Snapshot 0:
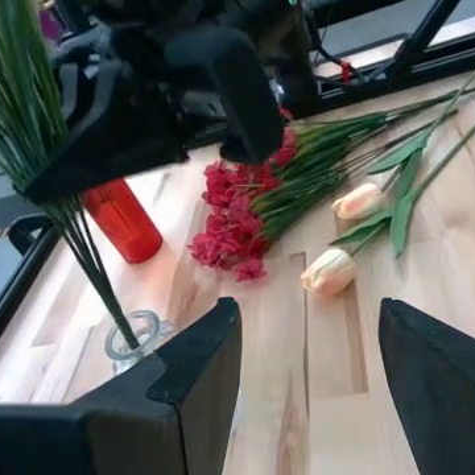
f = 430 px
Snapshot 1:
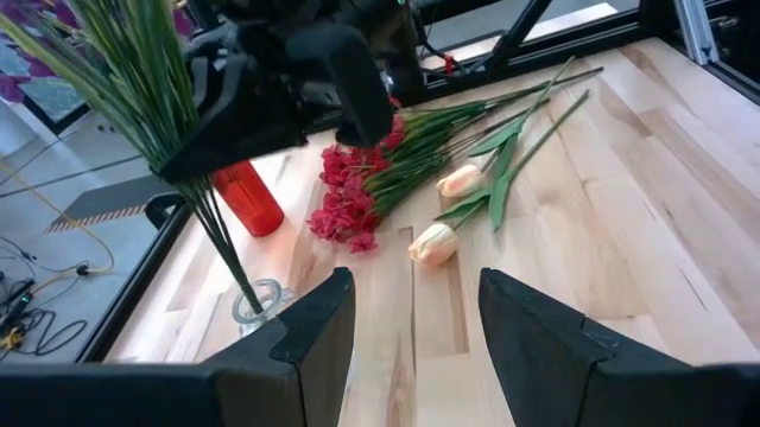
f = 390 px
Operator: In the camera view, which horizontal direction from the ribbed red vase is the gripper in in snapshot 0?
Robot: right
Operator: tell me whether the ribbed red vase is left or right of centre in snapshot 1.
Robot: left
